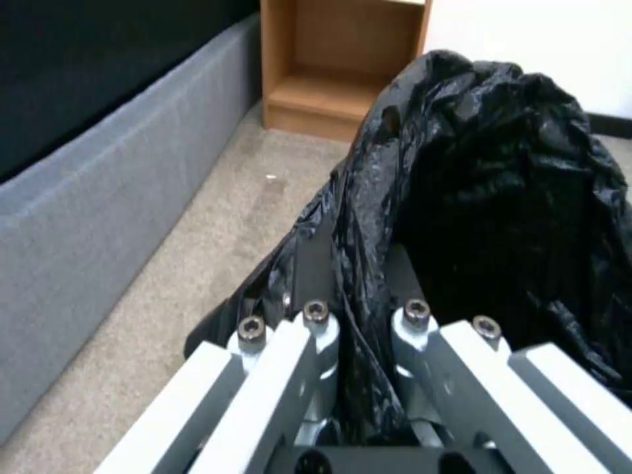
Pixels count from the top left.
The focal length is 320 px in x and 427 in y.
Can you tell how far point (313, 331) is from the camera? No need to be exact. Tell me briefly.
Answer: The camera is separated from point (313, 331) by 4 in.
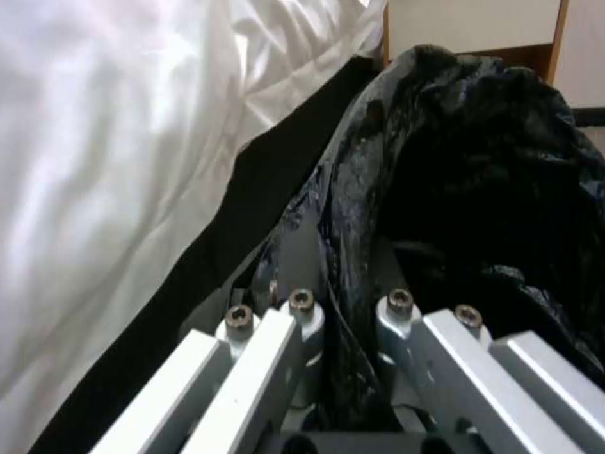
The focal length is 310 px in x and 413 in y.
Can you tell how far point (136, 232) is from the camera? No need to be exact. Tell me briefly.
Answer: The camera is separated from point (136, 232) by 9 in.
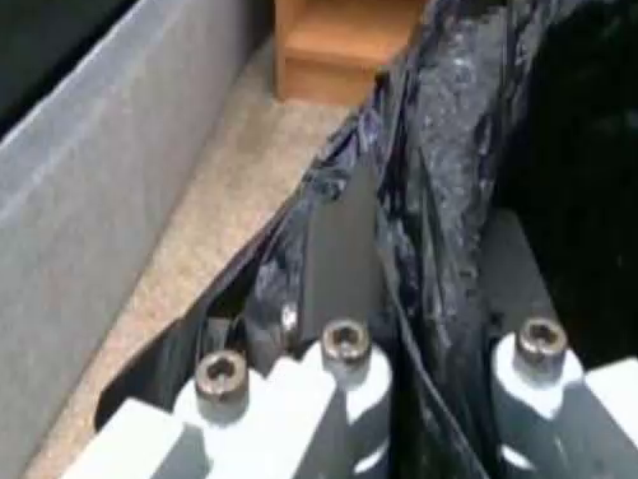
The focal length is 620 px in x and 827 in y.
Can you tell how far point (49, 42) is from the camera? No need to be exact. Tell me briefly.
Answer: The camera is separated from point (49, 42) by 22 in.
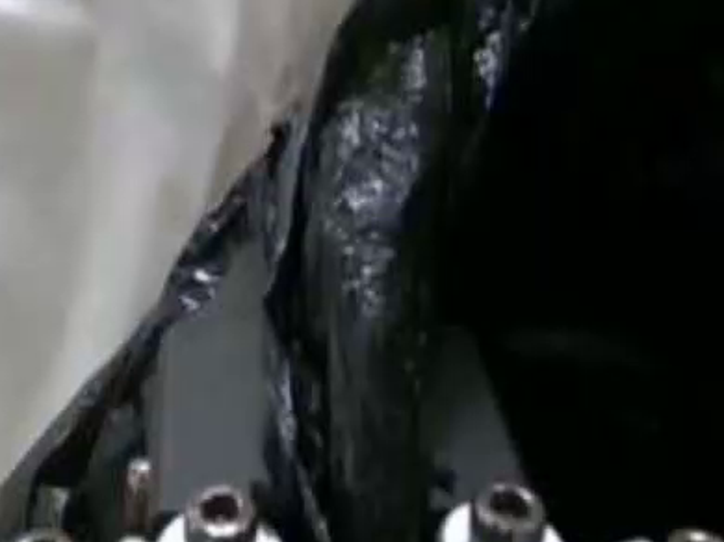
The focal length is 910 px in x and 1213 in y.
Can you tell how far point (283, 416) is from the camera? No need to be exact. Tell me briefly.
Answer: The camera is separated from point (283, 416) by 4 in.
